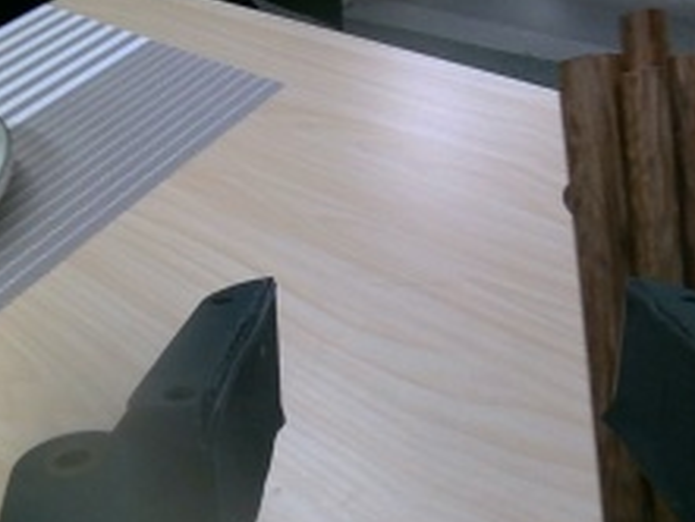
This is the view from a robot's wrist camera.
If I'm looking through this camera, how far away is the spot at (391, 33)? 1847 millimeters
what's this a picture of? it's a gripper's view of a light wood-grain table with a striped mat on one side and brown log-like pieces on the other.
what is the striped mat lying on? the striped mat is on the light wood-look tabletop.
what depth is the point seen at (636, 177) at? 116 millimeters
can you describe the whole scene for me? a pale wood-look tabletop fills most of the view, with a grey and white striped mat at the upper left and the rim of some dish just peeking in at the left edge. along the right side there's a row of dark brown pieces that look like wooden logs or poles. two dark gripper fingers stick into the frame from the bottom left and the right.
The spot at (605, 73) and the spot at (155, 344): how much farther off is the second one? 235 millimeters
